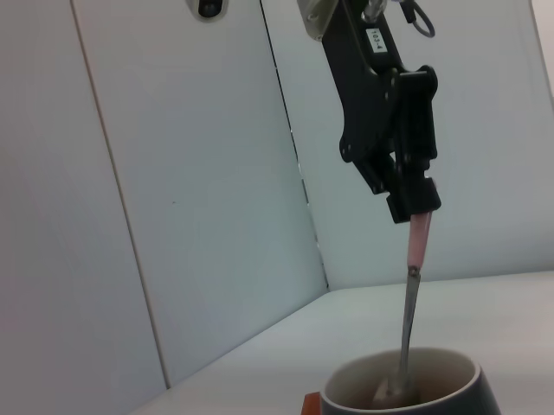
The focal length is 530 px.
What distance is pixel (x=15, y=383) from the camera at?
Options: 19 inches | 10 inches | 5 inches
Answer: 19 inches
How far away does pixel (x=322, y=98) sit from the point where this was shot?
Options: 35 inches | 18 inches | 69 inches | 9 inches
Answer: 35 inches
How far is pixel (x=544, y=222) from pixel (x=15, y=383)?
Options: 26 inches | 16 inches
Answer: 26 inches
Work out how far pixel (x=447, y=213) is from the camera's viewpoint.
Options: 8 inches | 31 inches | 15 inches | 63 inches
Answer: 31 inches
